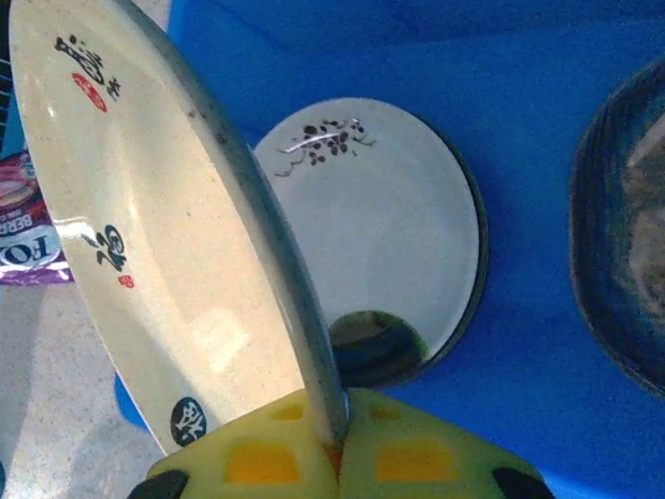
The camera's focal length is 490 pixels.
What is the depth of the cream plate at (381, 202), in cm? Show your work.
Real span ~ 13.9 cm
Opposite edges: (338, 99), (438, 358)
Span in the image = sqrt((438 - 338)**2 + (358 - 99)**2) = 278 px
Depth = focal length * real span / span in the image = 490 * 13.9 / 278 = 24.5 cm
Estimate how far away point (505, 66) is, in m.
0.249
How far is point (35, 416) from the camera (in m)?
0.483
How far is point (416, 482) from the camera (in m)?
0.061
